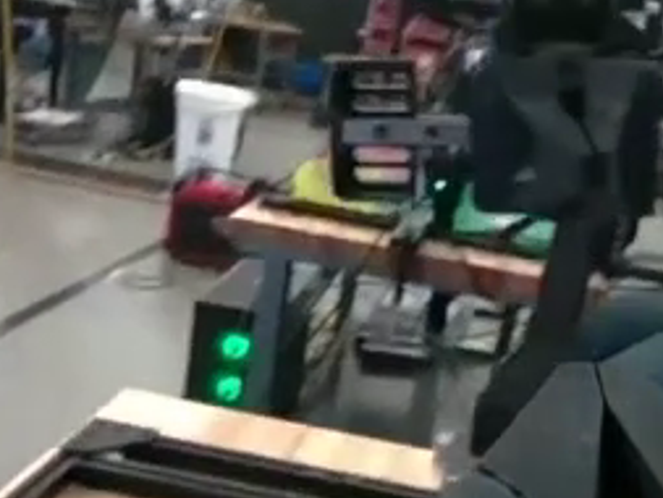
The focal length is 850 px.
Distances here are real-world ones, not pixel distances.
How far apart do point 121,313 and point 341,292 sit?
1.222m

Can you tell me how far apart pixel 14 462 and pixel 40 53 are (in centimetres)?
405.4

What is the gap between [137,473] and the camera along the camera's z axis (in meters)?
0.764

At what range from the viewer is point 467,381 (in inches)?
111.04

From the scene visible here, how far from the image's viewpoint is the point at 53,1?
227.86 inches

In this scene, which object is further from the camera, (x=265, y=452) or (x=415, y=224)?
(x=415, y=224)

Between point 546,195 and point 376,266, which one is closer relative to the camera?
point 546,195

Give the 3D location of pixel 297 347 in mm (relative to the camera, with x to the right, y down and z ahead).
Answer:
(-79, 265, 2363)

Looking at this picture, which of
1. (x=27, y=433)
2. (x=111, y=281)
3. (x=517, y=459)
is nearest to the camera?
(x=517, y=459)

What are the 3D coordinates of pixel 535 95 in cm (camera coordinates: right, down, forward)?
(7.6, -5.7, 30.8)

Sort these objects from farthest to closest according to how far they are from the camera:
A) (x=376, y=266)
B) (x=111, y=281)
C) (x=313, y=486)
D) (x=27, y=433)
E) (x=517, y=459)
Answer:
1. (x=111, y=281)
2. (x=27, y=433)
3. (x=376, y=266)
4. (x=313, y=486)
5. (x=517, y=459)

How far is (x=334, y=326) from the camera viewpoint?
2.793 m

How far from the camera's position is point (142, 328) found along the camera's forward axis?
11.425 ft

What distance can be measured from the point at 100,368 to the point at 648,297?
1.942 m

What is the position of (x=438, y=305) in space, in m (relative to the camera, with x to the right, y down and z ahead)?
(0.370, 0.191, 2.878)

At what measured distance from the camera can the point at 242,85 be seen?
18.790ft

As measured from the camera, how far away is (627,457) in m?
0.080

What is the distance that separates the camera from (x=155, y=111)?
589.0cm

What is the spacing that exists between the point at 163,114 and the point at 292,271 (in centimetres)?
411.1

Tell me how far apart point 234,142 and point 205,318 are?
3112 mm

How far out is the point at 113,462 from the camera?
0.774m

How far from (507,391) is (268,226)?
3.810 feet

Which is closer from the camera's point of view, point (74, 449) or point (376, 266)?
point (74, 449)
